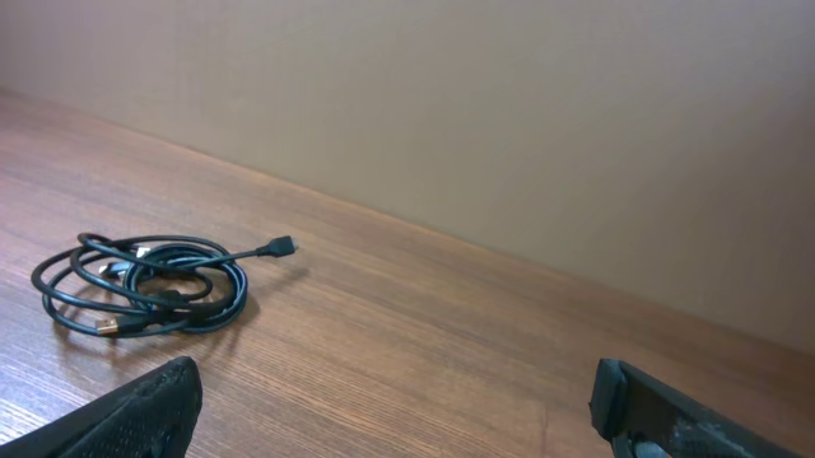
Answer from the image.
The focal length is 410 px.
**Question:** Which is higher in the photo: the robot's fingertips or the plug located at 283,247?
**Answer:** the plug located at 283,247

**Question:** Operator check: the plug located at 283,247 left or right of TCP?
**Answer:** left

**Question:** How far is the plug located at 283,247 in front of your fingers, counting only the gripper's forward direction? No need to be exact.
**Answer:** 31 cm

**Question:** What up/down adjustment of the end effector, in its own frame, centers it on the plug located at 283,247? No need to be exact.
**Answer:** down 13 cm

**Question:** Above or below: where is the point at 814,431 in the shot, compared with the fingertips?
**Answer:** below

